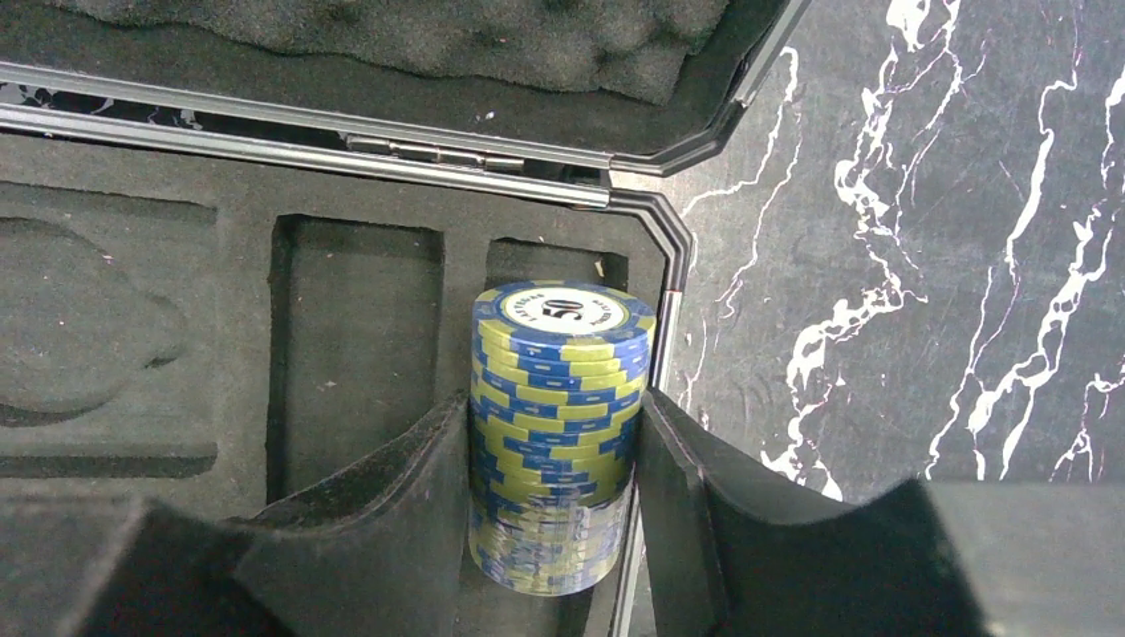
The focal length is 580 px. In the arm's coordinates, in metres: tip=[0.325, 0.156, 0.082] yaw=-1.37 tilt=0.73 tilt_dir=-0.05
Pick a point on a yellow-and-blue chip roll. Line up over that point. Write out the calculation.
Yellow-and-blue chip roll: pixel (563, 353)
Going straight down, the gripper lands at: (556, 397)
Offset right in the image ≈ -0.006 m
Offset up in the image ≈ 0.020 m
Image right, in the arm's axes = (cos(yaw), sin(yaw)) = (cos(-1.37), sin(-1.37)) = (0.199, -0.980)
Image up, in the arm's axes = (-sin(yaw), cos(yaw)) = (0.980, 0.199)
Move = offset right × image right + offset up × image up = -0.006 × (0.199, -0.980) + 0.020 × (0.980, 0.199) = (0.018, 0.010) m
Goal = tip + move = (0.325, 0.156) + (0.018, 0.010) = (0.343, 0.166) m
Length of the move = √(0.018² + 0.010²) = 0.021 m
Lined up before moving (within 0.02 m)? 0.021 ≥ 0.02, so no
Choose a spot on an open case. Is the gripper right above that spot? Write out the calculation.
Open case: pixel (665, 239)
Going straight down, the gripper lands at: (556, 397)
Offset right in the image ≈ 0.034 m
Offset up in the image ≈ 0.040 m
Image right, in the arm's axes = (cos(yaw), sin(yaw)) = (cos(-1.37), sin(-1.37)) = (0.199, -0.980)
Image up, in the arm's axes = (-sin(yaw), cos(yaw)) = (0.980, 0.199)
Move = offset right × image right + offset up × image up = 0.034 × (0.199, -0.980) + 0.040 × (0.980, 0.199) = (0.046, -0.025) m
Goal = tip + move = (0.325, 0.156) + (0.046, -0.025) = (0.371, 0.131) m
Length of the move = √(0.046² + (-0.025)²) = 0.052 m
Lined up (within 0.02 m)? 0.052 ≥ 0.02, so no
